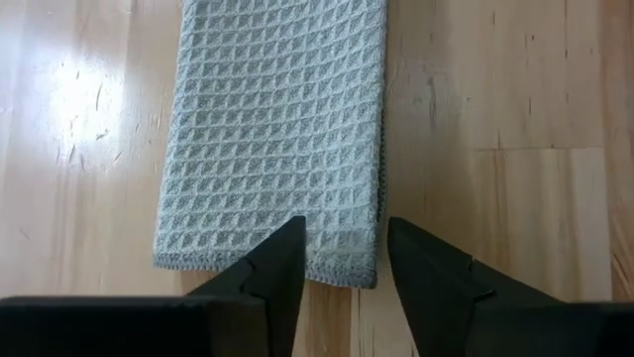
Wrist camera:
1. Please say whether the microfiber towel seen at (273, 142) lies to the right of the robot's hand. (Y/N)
N
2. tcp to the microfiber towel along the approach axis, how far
Still 4.0 centimeters.
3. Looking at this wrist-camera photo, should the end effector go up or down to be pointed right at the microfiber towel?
Go up.
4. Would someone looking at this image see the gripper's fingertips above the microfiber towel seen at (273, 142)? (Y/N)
N.
